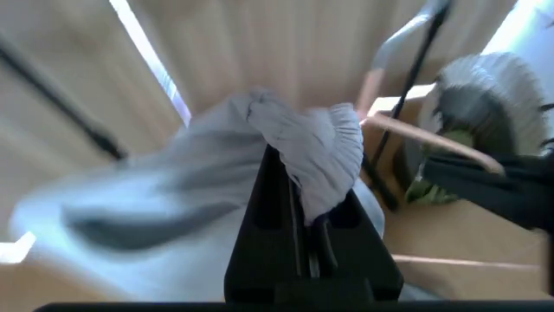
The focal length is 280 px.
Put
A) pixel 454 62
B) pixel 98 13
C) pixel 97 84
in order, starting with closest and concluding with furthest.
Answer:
pixel 98 13 < pixel 97 84 < pixel 454 62

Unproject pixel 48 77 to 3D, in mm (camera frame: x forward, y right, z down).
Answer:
(651, -522, -181)

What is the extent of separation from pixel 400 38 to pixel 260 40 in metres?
0.55

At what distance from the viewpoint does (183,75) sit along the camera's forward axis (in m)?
0.80

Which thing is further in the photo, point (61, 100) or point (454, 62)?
point (454, 62)

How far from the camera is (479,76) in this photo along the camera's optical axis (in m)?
1.06

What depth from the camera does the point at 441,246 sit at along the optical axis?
1097 millimetres

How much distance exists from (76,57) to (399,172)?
1178 mm

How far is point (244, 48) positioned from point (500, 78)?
974 mm

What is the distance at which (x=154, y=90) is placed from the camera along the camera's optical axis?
0.79 m

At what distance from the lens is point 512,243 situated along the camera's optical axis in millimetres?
1031

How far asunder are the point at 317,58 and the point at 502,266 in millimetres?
1002

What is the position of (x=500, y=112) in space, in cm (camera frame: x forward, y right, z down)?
(106.0, 87.2, -16.4)

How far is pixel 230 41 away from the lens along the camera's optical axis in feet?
2.50

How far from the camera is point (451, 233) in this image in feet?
3.66

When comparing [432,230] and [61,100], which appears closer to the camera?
[61,100]

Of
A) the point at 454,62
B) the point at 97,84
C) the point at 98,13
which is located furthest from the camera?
the point at 454,62

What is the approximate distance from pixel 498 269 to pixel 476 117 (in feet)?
1.91

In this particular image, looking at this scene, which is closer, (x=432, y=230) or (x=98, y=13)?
(x=98, y=13)

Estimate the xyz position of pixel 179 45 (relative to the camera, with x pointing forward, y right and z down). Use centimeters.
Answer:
(72.8, -24.2, -28.5)

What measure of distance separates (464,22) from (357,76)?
0.43 metres

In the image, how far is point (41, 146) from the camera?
81.3 cm

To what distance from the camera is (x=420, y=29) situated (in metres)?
1.00
